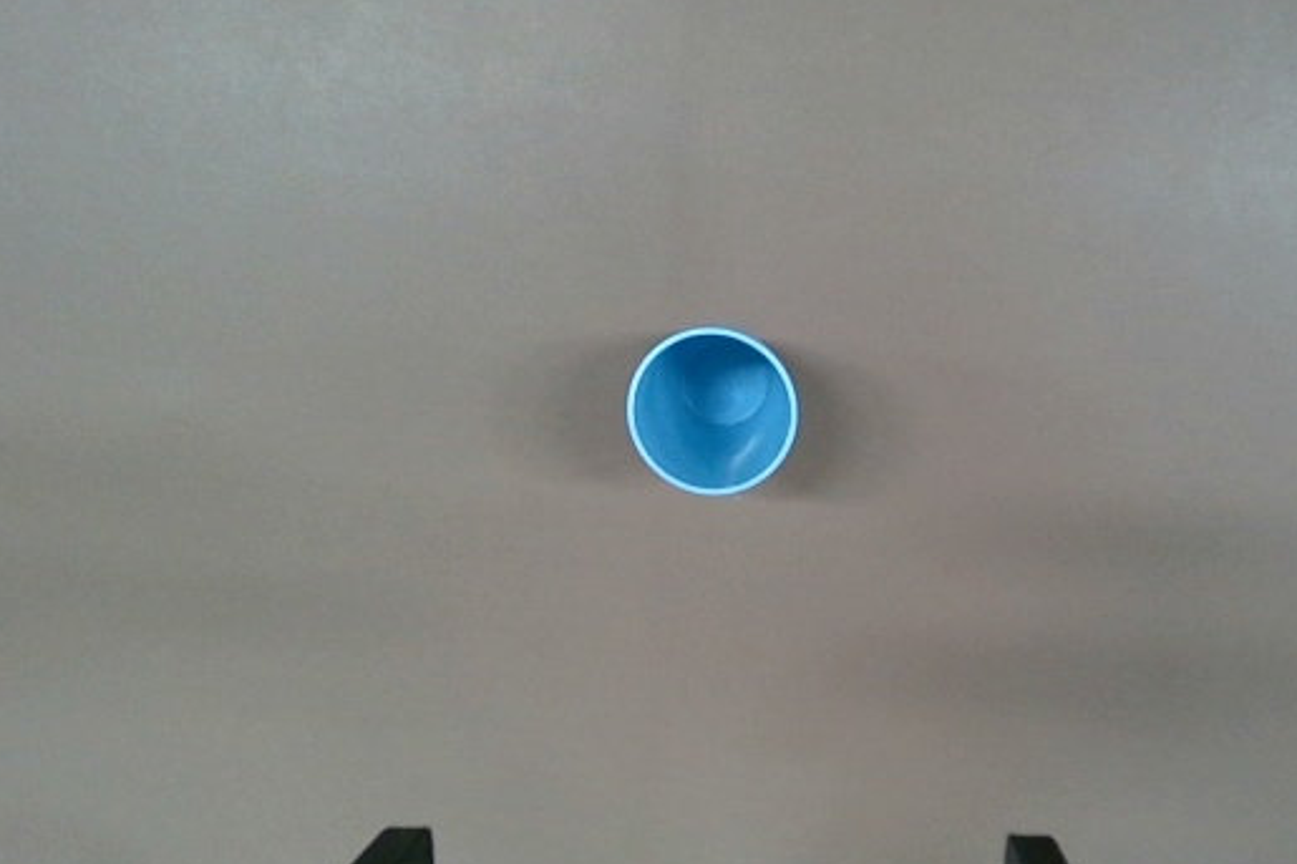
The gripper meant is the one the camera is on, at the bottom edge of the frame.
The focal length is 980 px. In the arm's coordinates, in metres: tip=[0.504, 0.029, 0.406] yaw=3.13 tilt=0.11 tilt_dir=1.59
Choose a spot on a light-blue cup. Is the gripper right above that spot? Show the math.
Light-blue cup: at (711, 394)
Where the gripper would land: (760, 476)
Error right in the picture ≈ -0.028 m
Error up in the picture ≈ 0.028 m
Picture right, in the arm's axes = (cos(yaw), sin(yaw)) = (cos(3.13), sin(3.13)) = (-1.000, 0.012)
Picture up, in the arm's axes = (-sin(yaw), cos(yaw)) = (-0.012, -1.000)
Move = error right × picture right + error up × picture up = -0.028 × (-1.000, 0.012) + 0.028 × (-0.012, -1.000) = (0.028, -0.028) m
Target = tip + move = (0.504, 0.029) + (0.028, -0.028) = (0.532, 0.001) m
Length of the move = √(0.028² + (-0.028)²) = 0.040 m
Lined up (within 0.02 m)? 0.040 ≥ 0.02, so no
